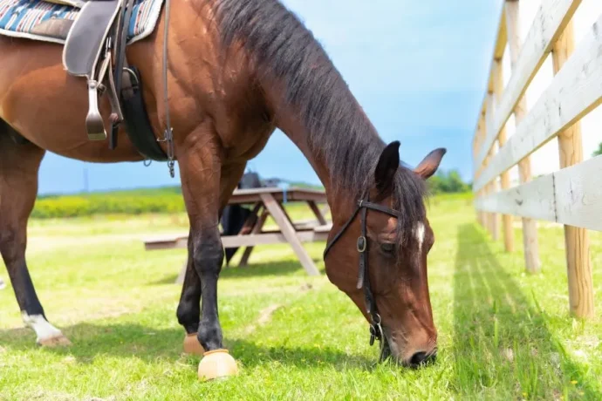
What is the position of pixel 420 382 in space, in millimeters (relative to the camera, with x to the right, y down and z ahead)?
(436, 661, 1974)

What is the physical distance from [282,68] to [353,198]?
729 mm

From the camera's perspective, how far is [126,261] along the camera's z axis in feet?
31.4

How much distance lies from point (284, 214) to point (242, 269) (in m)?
1.22

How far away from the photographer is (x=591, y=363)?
2031 mm

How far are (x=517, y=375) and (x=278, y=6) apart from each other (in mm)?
1995

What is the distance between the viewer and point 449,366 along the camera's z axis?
211 centimetres

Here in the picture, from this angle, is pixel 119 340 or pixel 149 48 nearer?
pixel 149 48

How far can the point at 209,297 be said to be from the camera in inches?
106

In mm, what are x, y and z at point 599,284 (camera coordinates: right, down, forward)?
(2094, 590, 3805)

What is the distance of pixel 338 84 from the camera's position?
2480 mm

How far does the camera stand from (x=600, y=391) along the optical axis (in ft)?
5.70

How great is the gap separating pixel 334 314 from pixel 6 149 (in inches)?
102

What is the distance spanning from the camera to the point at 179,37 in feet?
8.99

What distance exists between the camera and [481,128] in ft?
36.7

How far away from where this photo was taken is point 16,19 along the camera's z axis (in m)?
3.18

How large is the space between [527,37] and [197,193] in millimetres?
2227

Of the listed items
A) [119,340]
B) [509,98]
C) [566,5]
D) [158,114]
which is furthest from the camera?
[509,98]

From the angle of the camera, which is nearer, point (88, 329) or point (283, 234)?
point (88, 329)

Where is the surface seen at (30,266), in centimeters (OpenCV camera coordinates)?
(-468, 114, 938)

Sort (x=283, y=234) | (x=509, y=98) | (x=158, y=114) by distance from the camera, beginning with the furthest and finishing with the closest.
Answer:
(x=283, y=234) > (x=509, y=98) > (x=158, y=114)

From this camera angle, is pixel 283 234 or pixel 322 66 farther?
pixel 283 234

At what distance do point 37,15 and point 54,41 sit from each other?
291 mm
